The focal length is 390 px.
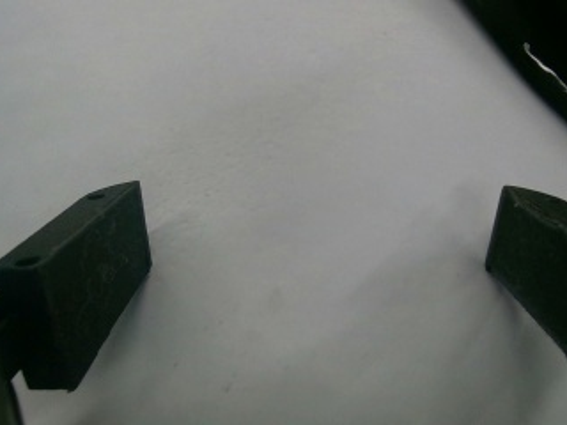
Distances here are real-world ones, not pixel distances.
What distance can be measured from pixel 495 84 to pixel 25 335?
0.146 m

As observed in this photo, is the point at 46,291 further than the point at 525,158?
No

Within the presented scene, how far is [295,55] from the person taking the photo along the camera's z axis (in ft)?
0.437

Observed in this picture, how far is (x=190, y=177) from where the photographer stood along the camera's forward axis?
11.2cm

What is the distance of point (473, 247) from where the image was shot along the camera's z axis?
0.102 m

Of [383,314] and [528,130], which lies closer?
[383,314]

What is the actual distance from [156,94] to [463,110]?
100 millimetres

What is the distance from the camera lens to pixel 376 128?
12.0cm

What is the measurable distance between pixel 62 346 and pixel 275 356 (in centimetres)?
4.5

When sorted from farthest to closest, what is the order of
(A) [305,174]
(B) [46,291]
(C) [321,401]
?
1. (A) [305,174]
2. (C) [321,401]
3. (B) [46,291]

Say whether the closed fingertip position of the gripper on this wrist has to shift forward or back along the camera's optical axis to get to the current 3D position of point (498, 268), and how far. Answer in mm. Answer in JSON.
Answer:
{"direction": "back", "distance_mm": 19}

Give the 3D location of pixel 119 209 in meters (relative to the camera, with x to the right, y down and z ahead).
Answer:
(-0.033, -0.001, 0.079)

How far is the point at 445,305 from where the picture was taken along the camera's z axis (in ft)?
0.313

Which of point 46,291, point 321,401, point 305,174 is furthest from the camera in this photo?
point 305,174

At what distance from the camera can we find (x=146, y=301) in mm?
96

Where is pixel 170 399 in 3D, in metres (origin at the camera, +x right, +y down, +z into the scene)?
(-0.025, 0.042, 0.086)

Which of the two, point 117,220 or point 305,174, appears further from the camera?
point 305,174

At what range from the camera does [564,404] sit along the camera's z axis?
85mm

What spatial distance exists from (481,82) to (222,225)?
0.100 m

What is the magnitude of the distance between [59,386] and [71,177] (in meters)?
0.066

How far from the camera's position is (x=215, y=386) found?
0.286 ft

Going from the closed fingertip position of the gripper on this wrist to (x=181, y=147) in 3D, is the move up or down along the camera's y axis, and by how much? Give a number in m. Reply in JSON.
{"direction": "up", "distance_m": 0.021}

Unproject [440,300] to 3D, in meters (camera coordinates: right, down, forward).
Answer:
(0.040, 0.022, 0.096)

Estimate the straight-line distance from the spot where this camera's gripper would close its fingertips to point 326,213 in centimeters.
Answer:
0.5

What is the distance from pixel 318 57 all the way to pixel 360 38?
1.9 cm

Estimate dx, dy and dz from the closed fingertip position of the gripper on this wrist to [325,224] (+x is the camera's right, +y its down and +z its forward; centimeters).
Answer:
(-0.2, 0.1, -0.6)

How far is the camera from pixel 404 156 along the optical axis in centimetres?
11.5
